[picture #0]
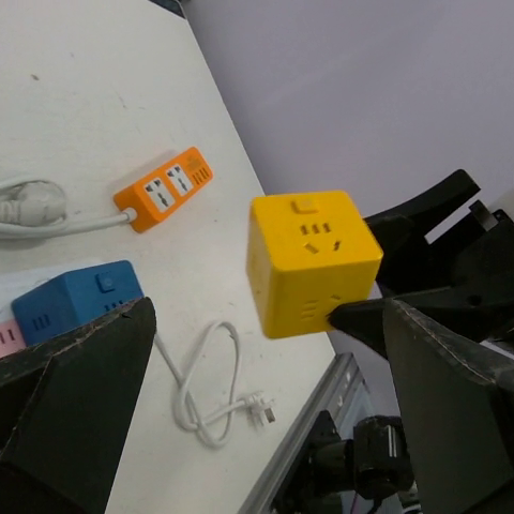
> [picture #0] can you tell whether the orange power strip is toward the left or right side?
Left
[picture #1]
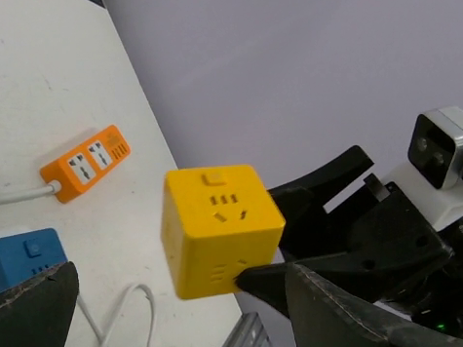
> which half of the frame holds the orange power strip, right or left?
Left
